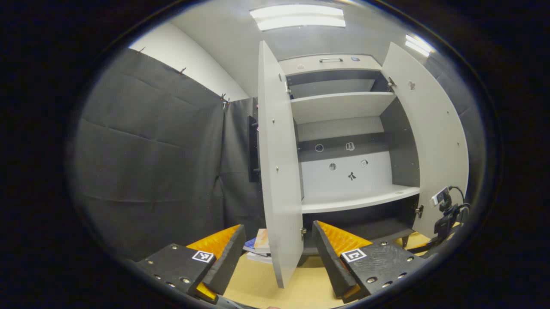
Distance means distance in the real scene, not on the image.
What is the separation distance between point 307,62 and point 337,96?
9.75 inches

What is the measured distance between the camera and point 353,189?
0.56m

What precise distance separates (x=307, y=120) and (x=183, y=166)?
880 mm

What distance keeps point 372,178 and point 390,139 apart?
0.24m

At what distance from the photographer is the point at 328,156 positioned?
2.019ft

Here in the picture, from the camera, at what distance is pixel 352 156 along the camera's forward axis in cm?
58.9

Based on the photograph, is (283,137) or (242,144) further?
(242,144)

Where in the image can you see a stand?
(444, 210)

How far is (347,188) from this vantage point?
22.45 inches

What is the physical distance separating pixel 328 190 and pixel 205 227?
91.7cm

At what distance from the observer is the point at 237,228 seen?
0.13m

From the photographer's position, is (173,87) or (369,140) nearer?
(369,140)

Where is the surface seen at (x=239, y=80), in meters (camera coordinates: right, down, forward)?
(-0.699, -1.686, 2.251)

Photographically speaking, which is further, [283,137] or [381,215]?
[381,215]

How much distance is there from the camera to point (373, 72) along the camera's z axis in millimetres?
400

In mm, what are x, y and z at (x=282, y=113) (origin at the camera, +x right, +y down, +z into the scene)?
(18, -117, 317)

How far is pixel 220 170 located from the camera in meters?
0.96

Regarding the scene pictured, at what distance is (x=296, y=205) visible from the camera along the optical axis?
0.33m
